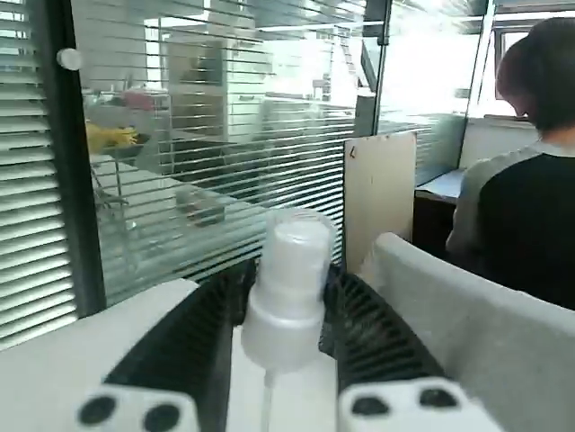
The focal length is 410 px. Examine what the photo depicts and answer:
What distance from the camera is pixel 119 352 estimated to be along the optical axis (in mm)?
668

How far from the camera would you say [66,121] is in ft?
2.162

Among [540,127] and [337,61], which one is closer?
[540,127]

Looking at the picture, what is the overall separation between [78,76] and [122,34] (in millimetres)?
128

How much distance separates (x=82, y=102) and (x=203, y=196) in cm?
36.0

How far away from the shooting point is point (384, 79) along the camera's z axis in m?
1.510

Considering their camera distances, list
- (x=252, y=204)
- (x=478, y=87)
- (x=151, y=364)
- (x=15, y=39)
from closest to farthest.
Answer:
(x=151, y=364) < (x=15, y=39) < (x=252, y=204) < (x=478, y=87)

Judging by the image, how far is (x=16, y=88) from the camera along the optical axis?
59.7 centimetres

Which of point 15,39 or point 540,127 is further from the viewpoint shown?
point 540,127

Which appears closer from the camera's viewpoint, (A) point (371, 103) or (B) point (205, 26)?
(B) point (205, 26)

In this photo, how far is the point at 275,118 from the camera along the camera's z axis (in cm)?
110.7

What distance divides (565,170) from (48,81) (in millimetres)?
970

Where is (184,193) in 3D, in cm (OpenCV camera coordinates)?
(-22.1, -3.8, 92.1)

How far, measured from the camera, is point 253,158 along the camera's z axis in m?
1.074

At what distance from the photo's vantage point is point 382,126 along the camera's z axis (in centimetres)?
156.9

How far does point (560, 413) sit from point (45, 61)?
2.713 ft

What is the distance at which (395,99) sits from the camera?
160.5 cm

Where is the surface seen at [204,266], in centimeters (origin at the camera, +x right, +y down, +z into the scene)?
(-19.3, 14.1, 101.1)

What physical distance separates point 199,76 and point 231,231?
39.1cm

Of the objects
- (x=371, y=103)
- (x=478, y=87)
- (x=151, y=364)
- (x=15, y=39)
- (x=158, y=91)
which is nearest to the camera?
(x=151, y=364)

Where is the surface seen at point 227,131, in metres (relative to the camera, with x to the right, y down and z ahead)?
(-0.131, -0.188, 0.980)

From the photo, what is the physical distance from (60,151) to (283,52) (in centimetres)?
63.3

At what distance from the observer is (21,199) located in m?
0.635
